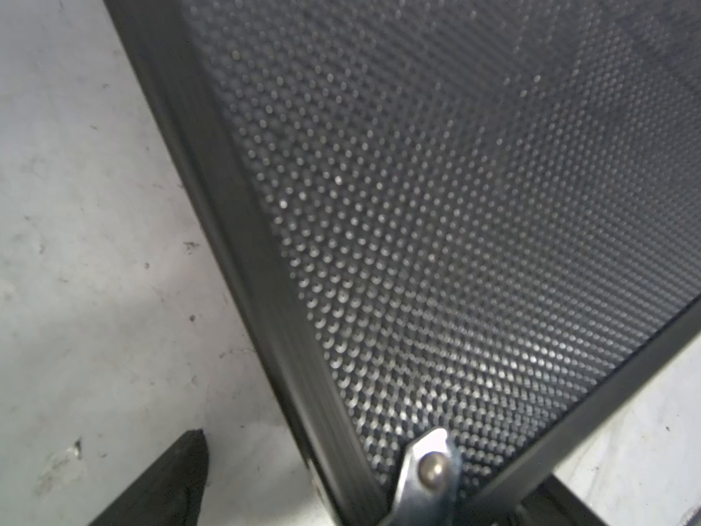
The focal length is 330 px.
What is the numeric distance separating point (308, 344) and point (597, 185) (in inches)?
3.32

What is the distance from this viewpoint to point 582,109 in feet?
0.29

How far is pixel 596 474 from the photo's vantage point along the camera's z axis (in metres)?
0.16

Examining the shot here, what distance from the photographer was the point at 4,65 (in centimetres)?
7.4

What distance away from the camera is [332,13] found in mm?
64

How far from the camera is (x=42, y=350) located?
0.08 meters

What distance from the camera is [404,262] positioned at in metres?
0.07

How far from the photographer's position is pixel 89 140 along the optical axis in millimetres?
81

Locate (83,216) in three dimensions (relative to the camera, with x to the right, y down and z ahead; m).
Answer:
(-0.070, -0.011, 0.081)

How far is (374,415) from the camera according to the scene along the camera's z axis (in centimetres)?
6.3

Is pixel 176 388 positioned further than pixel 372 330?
Yes

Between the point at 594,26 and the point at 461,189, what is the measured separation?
0.07 m

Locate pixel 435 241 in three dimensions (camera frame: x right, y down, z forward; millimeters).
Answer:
(18, -4, 70)

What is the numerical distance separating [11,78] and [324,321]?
0.313 ft

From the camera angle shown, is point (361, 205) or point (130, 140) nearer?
point (361, 205)

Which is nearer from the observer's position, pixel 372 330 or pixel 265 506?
pixel 372 330

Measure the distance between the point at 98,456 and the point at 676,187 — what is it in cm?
17.7

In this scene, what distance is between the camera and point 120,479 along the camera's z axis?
0.09 m

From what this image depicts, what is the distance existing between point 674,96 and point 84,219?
6.81 inches

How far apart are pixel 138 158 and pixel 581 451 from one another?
208 mm

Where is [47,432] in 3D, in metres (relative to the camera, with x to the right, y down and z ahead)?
(-0.078, 0.040, 0.079)
